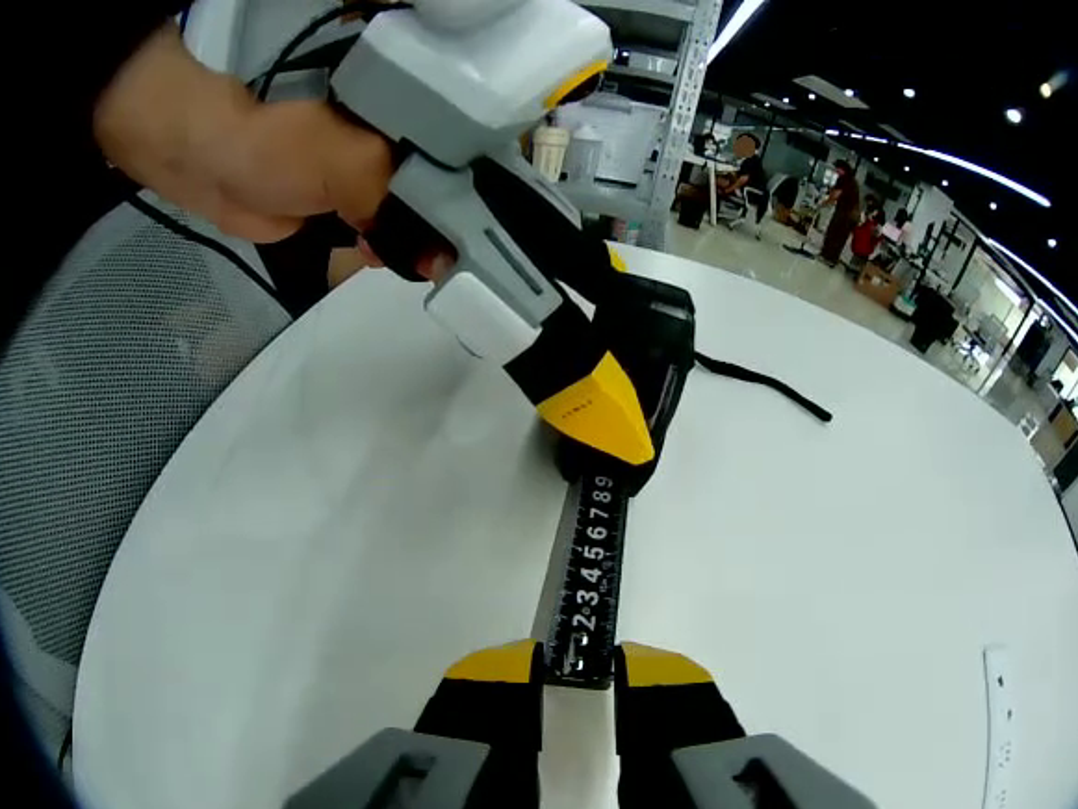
closer: the thin black strap at column 728, row 370 or the tape measure at column 579, row 648:
the tape measure
the tape measure at column 579, row 648 measured width:
0.020m
